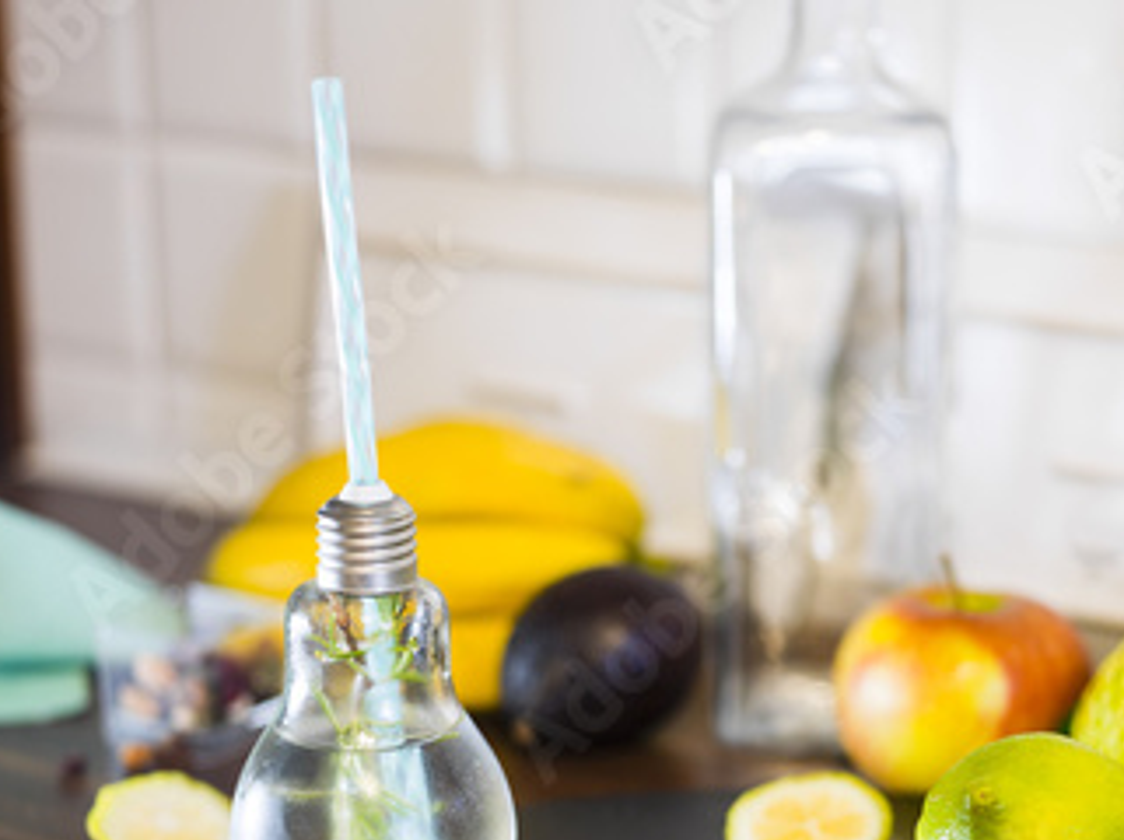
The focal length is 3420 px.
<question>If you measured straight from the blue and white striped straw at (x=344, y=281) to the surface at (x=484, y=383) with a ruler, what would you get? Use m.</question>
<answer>0.53</answer>
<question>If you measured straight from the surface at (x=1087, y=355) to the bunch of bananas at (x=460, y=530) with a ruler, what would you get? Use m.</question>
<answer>0.24</answer>
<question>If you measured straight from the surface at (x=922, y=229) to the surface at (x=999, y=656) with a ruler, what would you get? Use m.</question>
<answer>0.17</answer>
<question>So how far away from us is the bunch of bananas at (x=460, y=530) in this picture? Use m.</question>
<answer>1.23</answer>
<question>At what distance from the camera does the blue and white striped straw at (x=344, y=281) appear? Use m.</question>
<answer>0.89</answer>
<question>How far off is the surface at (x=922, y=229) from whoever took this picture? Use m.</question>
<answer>1.19</answer>
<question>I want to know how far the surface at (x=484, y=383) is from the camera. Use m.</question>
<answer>1.42</answer>
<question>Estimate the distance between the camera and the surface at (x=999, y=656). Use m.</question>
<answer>1.10</answer>
